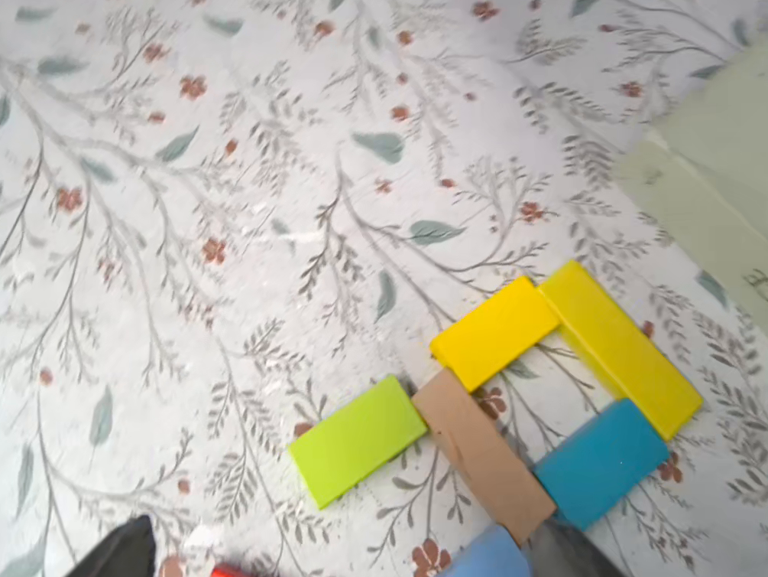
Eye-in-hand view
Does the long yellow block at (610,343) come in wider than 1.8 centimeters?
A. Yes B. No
A
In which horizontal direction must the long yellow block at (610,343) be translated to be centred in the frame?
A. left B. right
A
